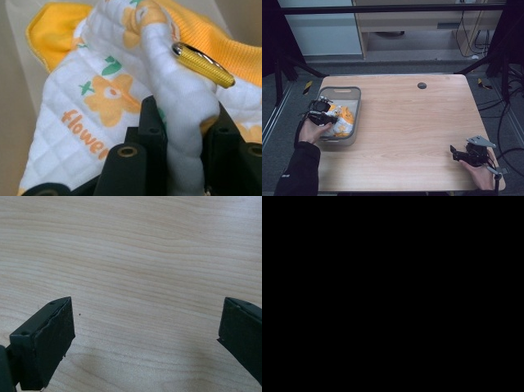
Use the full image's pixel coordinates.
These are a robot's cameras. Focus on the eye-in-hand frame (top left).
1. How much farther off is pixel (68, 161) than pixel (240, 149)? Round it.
0.03 metres
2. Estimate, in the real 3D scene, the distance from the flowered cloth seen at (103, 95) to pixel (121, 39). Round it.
0.03 metres
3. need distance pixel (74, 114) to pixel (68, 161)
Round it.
0.02 metres
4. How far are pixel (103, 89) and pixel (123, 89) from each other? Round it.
0.01 metres
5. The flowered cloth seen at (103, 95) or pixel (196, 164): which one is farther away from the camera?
the flowered cloth seen at (103, 95)
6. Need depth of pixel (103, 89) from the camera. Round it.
0.11 metres
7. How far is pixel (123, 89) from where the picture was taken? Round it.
0.11 metres
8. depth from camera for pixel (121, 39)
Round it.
0.11 metres
